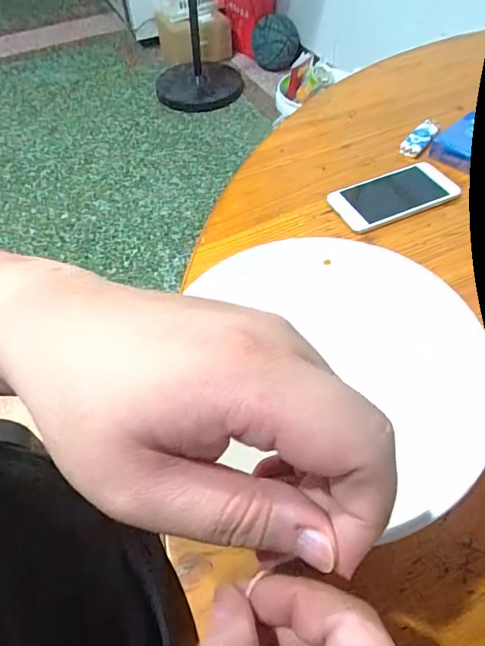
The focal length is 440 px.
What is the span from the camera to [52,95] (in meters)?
2.155

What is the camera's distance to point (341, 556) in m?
0.132

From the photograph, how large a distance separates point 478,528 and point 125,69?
102.51 inches

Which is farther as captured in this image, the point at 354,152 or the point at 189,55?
the point at 189,55

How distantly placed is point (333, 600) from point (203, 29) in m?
2.486

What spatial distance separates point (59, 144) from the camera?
1.929 meters

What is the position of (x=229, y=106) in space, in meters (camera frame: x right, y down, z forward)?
(-0.059, -0.964, 1.971)

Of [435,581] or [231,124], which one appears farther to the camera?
[231,124]

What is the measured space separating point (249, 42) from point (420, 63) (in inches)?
70.22

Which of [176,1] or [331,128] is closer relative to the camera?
[331,128]

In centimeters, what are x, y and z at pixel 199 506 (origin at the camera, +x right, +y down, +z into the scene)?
(-1.3, 5.4, 13.1)

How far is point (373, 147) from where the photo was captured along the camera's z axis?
53.1 centimetres

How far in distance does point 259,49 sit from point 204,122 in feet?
1.674

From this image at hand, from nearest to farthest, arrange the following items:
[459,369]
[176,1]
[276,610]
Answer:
[276,610], [459,369], [176,1]

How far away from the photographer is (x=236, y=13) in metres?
2.041

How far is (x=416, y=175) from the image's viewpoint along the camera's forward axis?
48.7 centimetres

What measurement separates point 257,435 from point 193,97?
215.1 centimetres

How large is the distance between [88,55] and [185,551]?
8.538ft

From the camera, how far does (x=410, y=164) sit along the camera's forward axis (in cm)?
50.4

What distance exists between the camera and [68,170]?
1864 mm

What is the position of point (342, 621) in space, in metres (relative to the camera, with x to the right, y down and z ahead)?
(0.034, 0.101, 0.150)

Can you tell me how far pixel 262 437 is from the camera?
12.0 cm

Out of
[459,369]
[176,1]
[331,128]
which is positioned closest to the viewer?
[459,369]
